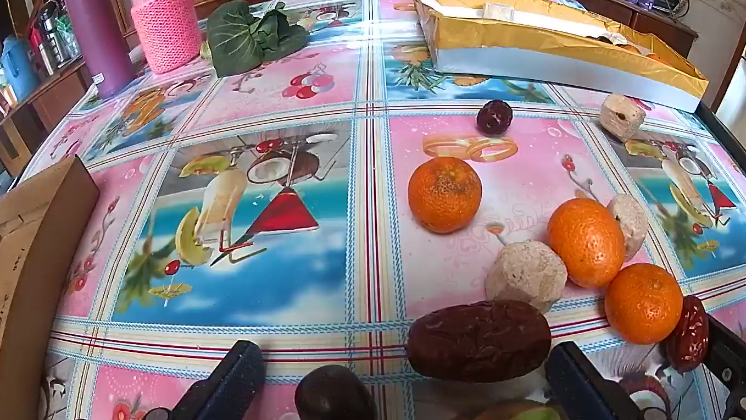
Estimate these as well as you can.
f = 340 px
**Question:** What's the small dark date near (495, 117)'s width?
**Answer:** 0.020 metres.

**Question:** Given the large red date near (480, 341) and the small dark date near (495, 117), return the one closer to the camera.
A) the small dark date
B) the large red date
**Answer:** B)

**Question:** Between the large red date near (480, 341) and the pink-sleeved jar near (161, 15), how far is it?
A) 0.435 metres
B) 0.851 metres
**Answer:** A)

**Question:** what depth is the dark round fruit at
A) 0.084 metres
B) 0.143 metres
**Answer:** A)

